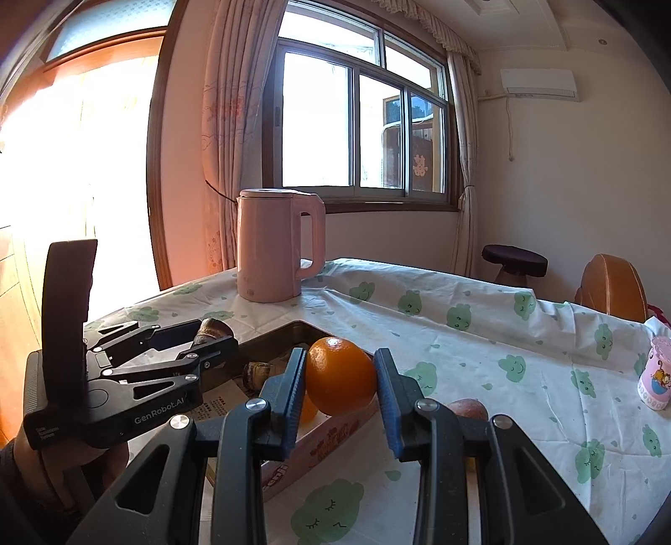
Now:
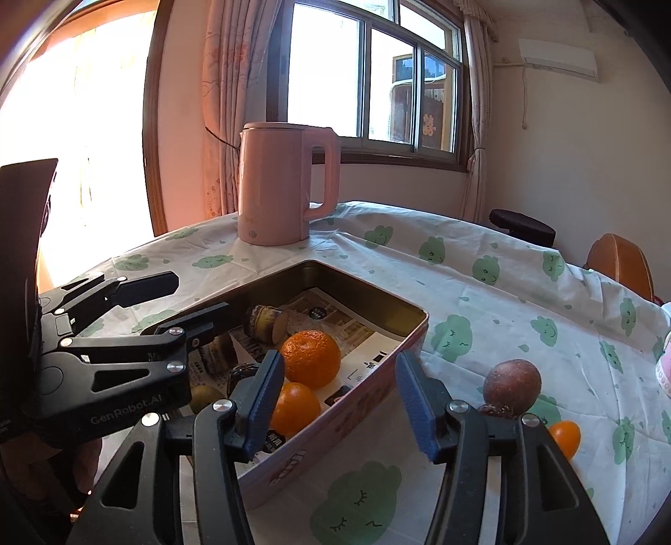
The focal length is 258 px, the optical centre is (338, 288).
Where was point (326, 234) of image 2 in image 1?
[315, 291]
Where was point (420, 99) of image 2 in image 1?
[408, 143]
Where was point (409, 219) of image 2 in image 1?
[389, 275]
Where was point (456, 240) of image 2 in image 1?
[432, 291]
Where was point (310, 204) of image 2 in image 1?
[302, 263]
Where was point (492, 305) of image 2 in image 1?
[461, 350]
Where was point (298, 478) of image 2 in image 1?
[283, 489]
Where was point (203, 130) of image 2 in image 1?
[203, 183]
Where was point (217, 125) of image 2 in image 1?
[216, 179]
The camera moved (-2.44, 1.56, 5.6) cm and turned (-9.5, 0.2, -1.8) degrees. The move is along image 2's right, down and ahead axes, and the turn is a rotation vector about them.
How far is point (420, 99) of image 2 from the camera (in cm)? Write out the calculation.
In image 1: (408, 143)
Lens distortion: too large to triangulate
Estimated depth ≈ 140.4 cm
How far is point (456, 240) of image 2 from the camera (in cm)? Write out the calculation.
In image 1: (432, 291)
Lens distortion: too large to triangulate
Estimated depth ≈ 37.6 cm
